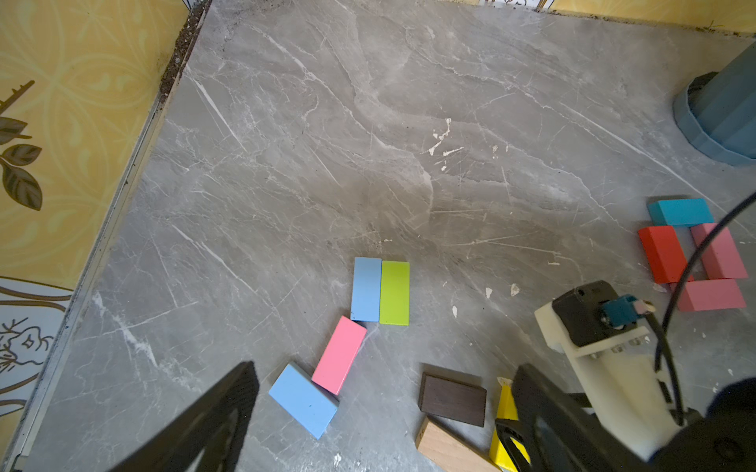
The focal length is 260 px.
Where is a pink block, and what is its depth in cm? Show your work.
Location: (339, 354)
Edges: (325, 348), (353, 361)
Apparent size = √((353 − 325)² + (361 − 348)²) = 31 px
True size ≈ 2.9 cm
Distance = focal length × true size / apparent size = 260 × 2.9 / 31 = 24.3 cm
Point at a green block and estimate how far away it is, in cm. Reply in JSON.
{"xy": [395, 292], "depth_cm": 27.2}
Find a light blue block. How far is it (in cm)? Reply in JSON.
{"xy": [304, 400], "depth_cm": 24.1}
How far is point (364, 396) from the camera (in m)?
0.26
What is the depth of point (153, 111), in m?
0.38
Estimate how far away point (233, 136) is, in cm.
33.6
